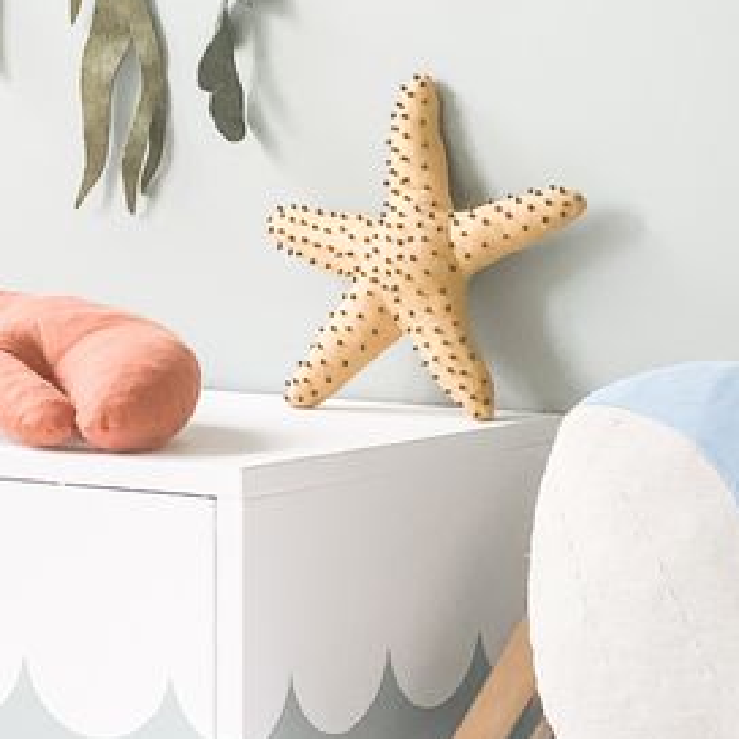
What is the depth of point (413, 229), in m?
2.13
